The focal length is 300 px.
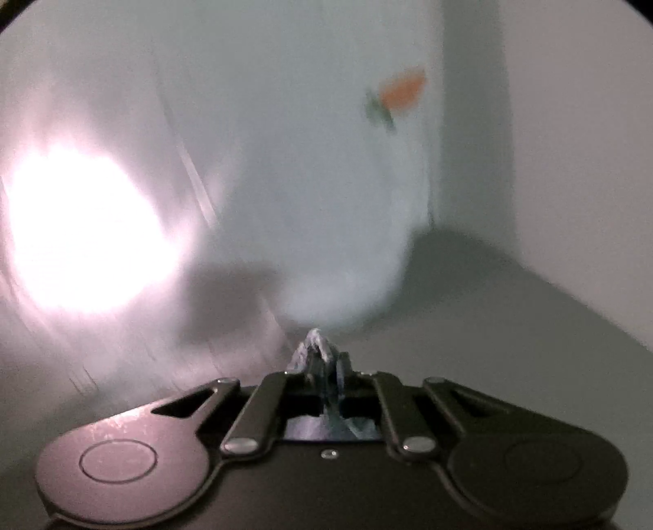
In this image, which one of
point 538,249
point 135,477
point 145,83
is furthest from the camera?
point 538,249

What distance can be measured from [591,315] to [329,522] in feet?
1.125

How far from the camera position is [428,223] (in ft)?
1.285

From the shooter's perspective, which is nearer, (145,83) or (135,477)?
(135,477)

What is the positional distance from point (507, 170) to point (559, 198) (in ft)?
0.216

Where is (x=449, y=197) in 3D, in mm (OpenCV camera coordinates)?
(147, -108, 354)

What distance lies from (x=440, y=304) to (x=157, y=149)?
28.7 centimetres

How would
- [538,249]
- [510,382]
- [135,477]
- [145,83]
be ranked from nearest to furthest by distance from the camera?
[135,477]
[145,83]
[510,382]
[538,249]

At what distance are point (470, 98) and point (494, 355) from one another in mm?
259

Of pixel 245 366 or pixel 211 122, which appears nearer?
pixel 211 122

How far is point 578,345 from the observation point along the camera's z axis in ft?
0.716

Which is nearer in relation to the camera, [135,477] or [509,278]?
[135,477]

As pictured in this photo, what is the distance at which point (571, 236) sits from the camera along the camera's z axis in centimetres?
24.0

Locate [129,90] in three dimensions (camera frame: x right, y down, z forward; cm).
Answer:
(-14.2, -13.4, 14.4)

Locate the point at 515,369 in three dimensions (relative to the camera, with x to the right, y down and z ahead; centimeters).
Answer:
(15.7, 7.5, 21.9)

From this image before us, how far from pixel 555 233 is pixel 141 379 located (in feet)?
1.523

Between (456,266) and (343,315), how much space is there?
0.144m

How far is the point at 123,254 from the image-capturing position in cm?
21.2

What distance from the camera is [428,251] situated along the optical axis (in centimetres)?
35.4

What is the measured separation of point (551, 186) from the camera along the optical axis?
235 mm

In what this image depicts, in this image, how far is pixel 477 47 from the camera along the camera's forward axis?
0.679 ft

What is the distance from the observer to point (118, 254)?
8.26 inches

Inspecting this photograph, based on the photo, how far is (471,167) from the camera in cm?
30.5
